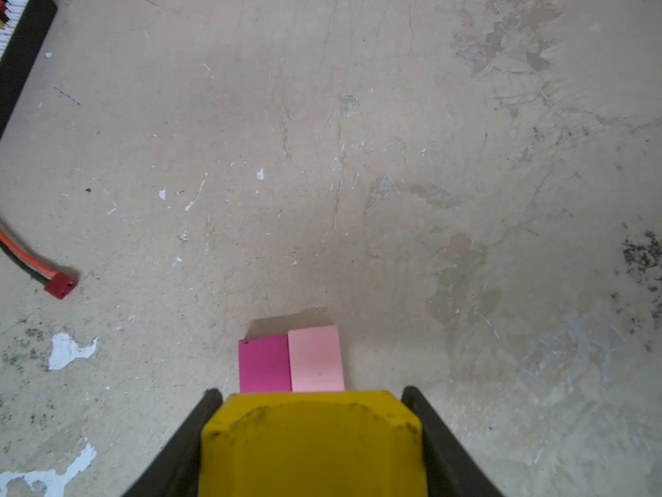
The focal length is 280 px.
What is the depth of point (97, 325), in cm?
17.9
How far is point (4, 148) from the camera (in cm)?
21.1
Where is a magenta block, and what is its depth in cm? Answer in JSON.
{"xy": [264, 363], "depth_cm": 15.6}
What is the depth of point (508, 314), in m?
0.17
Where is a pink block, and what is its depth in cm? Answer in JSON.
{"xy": [315, 359], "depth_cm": 15.5}
